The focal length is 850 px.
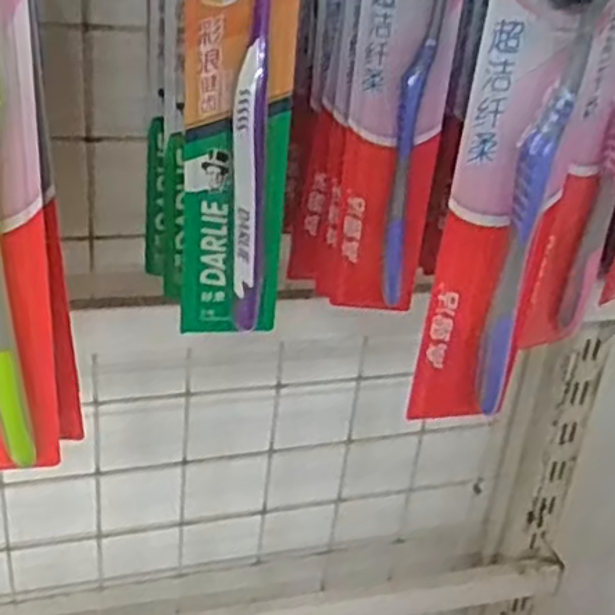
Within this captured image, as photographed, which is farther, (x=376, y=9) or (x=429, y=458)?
(x=429, y=458)

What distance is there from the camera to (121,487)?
2.302ft

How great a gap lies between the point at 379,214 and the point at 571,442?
38.7 centimetres

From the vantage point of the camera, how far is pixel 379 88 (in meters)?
0.38

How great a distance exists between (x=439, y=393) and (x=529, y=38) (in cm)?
13.8

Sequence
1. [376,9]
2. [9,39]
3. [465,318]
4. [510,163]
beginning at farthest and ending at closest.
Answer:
1. [376,9]
2. [465,318]
3. [510,163]
4. [9,39]

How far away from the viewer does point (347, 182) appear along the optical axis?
0.40 meters

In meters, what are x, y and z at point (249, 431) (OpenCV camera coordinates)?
(-0.046, 0.097, 0.667)

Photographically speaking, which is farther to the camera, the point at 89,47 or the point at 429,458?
the point at 429,458

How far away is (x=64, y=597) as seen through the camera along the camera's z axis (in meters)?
0.65

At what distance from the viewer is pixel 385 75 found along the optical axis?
37.3 cm

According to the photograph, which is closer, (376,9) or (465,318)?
(465,318)

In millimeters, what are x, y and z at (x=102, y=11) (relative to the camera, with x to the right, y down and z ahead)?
(-122, -175, 511)

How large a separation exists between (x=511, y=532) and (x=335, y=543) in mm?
180

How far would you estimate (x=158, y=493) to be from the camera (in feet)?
2.30

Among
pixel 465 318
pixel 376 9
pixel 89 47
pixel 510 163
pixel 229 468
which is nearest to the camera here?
pixel 510 163

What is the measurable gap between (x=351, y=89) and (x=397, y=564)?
49.4 cm

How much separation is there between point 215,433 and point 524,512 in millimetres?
292

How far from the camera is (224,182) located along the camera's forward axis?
35.2 centimetres

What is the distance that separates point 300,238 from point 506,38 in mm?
201

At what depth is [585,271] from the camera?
1.229 ft

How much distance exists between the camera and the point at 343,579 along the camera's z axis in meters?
0.73

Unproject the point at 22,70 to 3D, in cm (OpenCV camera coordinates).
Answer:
(-7.4, -6.2, 22.4)
